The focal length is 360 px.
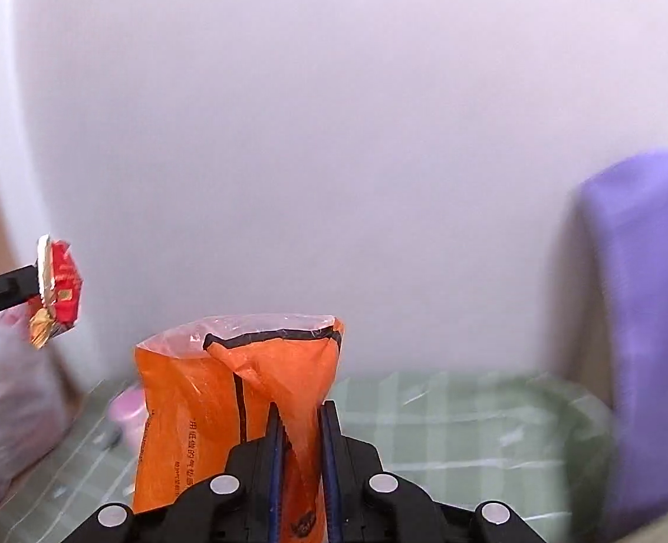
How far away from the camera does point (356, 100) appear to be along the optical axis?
0.862 ft

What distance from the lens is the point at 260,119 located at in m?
0.284

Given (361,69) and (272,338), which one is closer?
(272,338)

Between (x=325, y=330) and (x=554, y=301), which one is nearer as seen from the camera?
(x=325, y=330)

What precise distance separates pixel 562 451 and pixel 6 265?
0.680 metres

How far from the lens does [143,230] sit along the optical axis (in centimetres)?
35.2

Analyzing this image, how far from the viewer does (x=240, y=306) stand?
14.23 inches

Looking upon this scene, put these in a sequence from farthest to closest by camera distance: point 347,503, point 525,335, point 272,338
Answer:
point 525,335 > point 272,338 > point 347,503

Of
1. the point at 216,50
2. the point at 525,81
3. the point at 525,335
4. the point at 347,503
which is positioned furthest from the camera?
the point at 525,335

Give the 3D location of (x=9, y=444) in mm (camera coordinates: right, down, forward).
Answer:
(-390, 195, 273)

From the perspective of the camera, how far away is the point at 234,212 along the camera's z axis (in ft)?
1.057

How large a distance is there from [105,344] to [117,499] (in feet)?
0.773

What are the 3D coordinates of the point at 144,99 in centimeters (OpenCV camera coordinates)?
(-17.3, -17.3, 29.0)

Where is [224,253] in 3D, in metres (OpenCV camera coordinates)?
(-0.104, -0.019, 0.341)

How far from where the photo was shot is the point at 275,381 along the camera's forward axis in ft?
0.361

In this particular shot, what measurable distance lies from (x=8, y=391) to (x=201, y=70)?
40.2cm

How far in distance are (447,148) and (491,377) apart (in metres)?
0.200

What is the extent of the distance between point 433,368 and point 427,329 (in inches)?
1.65

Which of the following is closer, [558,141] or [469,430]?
[558,141]

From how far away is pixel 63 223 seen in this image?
14.62 inches

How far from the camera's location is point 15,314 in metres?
0.338

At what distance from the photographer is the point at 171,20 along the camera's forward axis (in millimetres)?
253

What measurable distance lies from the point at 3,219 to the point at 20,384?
0.688 ft
